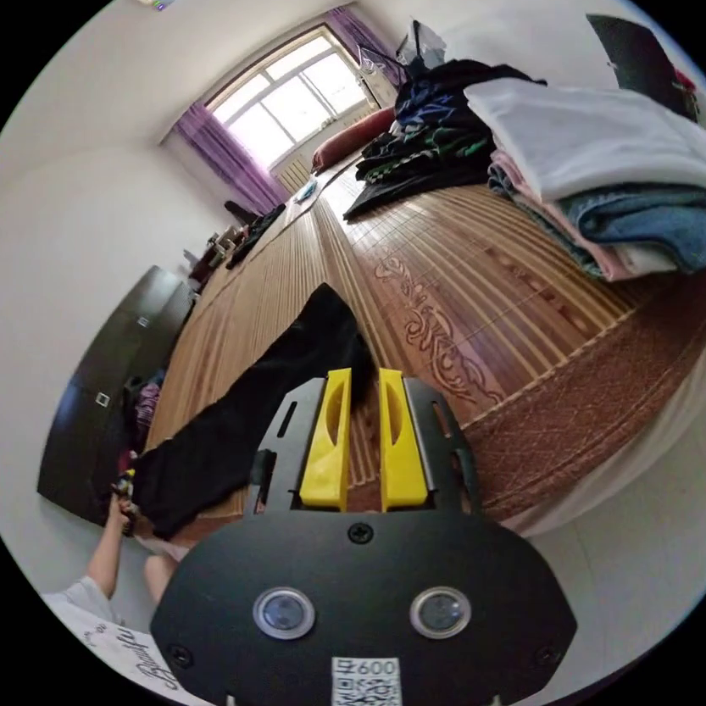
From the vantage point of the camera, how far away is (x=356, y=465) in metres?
0.263

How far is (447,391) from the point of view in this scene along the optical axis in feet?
0.788

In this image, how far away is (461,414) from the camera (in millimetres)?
218

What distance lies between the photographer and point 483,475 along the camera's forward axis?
0.177 meters

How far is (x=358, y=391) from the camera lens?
12.99 inches
